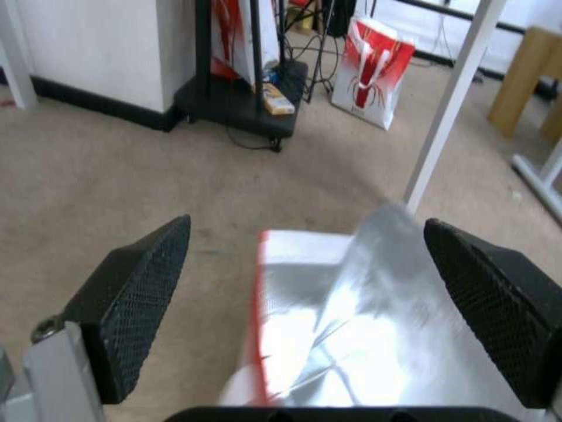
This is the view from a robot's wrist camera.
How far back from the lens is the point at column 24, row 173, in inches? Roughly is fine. 27 inches
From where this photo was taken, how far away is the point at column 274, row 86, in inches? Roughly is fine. 44 inches
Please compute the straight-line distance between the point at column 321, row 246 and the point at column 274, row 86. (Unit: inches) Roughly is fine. 37 inches
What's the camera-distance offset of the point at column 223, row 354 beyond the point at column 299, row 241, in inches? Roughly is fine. 9 inches
